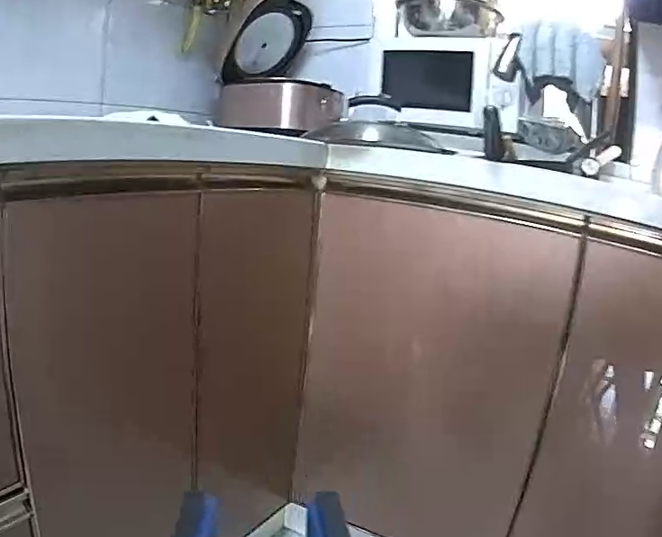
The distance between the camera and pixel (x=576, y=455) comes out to 79.3 centimetres.
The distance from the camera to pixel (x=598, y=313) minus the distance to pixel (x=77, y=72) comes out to -31.4 centimetres.
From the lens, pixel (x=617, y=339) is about 75.2 centimetres away.
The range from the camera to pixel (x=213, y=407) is 78.8 centimetres.
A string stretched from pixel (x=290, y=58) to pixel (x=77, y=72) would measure 62.5 centimetres.
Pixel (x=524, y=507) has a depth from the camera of 83.9 centimetres.
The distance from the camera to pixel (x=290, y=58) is 150.0 centimetres.
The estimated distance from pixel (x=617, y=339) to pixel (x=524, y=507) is 32.7 centimetres.
